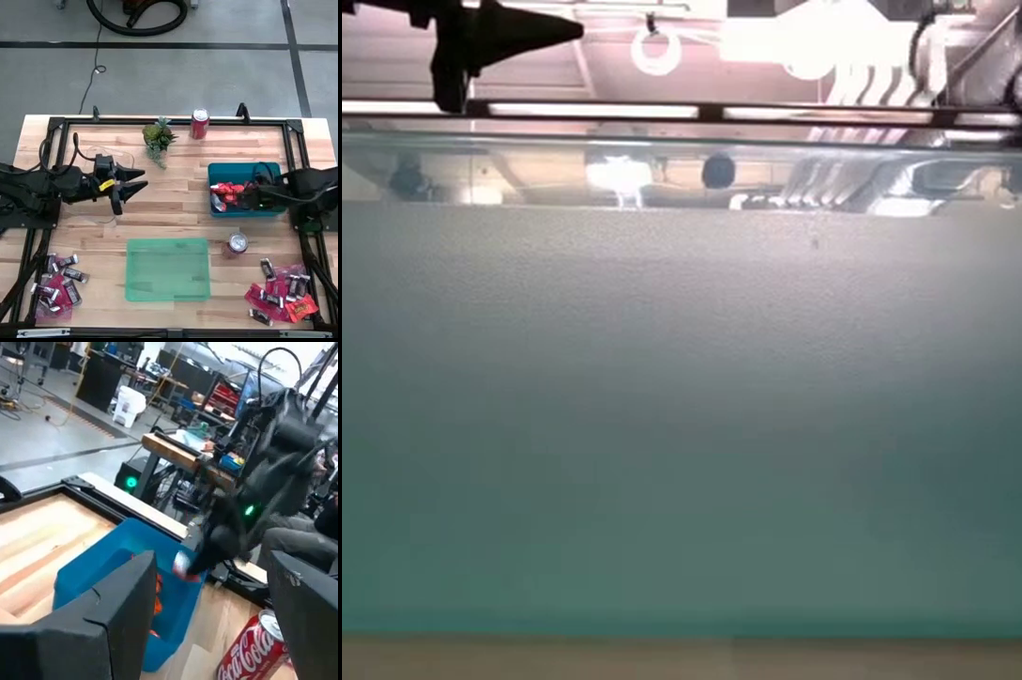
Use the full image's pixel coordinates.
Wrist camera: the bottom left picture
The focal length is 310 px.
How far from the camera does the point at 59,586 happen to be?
1.298 ft

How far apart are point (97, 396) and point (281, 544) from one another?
4776mm

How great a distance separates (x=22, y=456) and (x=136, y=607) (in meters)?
3.186

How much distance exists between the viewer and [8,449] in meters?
2.901

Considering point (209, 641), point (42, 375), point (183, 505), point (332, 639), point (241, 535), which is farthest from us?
point (42, 375)

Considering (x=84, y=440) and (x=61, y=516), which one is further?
(x=84, y=440)

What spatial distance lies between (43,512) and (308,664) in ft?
2.062

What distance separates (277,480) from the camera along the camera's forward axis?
36.1 cm

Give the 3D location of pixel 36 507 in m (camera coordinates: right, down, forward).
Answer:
(-0.269, -0.006, 0.635)

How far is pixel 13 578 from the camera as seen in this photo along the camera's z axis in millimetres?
453

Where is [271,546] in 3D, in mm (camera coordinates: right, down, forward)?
(641, 220, 1857)

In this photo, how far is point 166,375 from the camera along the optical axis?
5067 mm

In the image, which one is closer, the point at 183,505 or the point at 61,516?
the point at 61,516

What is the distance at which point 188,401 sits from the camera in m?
5.083

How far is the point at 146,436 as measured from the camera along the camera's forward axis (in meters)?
1.745

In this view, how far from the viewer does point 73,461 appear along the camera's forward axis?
328.5cm

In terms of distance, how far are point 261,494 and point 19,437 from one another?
3411 millimetres

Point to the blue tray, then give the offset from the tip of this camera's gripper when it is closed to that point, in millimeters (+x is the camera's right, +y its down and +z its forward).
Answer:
(87,567), offset (-147, 72, 390)
